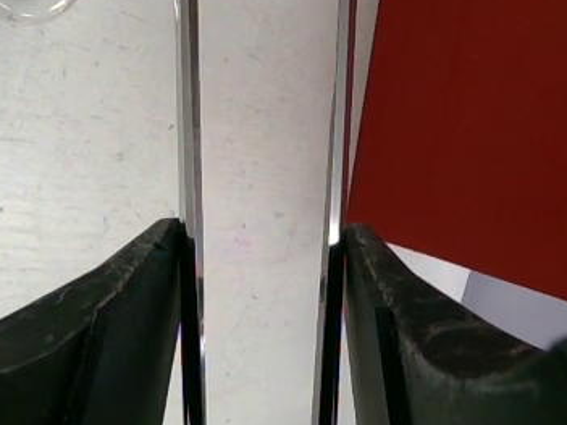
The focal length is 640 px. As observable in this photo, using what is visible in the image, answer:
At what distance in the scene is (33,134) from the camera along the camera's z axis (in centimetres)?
23.4

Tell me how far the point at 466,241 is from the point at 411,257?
20.6cm

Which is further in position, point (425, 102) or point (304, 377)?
point (304, 377)

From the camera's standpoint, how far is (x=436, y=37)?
0.409 m

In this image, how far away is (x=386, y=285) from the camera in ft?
0.339

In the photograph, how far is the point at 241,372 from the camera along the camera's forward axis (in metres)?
0.427

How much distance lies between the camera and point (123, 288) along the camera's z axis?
0.337 feet

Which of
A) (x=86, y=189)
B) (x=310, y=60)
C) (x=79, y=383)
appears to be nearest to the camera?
(x=79, y=383)

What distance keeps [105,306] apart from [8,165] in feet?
0.518

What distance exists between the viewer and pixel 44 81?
0.231 metres

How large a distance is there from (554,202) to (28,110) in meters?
0.313

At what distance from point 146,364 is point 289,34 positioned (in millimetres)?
268

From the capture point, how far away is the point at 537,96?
38.2cm

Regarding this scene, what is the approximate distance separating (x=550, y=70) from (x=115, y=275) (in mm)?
338

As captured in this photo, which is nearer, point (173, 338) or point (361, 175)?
point (173, 338)

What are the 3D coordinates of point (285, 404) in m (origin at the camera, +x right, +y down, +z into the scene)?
(0.001, 0.147, 0.499)

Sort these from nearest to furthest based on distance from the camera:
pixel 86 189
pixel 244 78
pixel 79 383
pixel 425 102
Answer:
pixel 79 383 → pixel 86 189 → pixel 244 78 → pixel 425 102

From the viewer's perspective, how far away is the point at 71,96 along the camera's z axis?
244 mm

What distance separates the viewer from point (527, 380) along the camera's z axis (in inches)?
1.69

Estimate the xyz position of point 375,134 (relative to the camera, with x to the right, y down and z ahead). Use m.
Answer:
(0.066, -0.056, 0.455)

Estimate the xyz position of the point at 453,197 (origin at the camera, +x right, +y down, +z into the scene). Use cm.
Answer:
(11.6, -1.0, 43.5)

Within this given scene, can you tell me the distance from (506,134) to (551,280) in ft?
0.325

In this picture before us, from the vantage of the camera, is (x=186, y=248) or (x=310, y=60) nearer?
(x=186, y=248)
